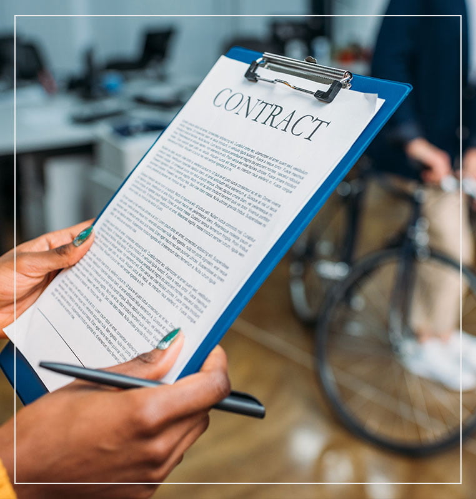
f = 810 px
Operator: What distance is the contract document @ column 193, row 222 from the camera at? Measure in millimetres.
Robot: approx. 559 millimetres
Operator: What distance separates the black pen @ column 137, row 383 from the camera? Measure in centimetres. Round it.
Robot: approx. 51 centimetres
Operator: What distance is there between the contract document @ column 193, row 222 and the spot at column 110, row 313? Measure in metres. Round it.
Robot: approx. 0.09 metres
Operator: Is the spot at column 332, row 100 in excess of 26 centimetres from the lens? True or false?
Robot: true
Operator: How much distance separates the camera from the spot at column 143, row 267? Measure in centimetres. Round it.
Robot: approx. 56 centimetres
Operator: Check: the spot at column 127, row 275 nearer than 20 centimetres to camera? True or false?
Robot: false
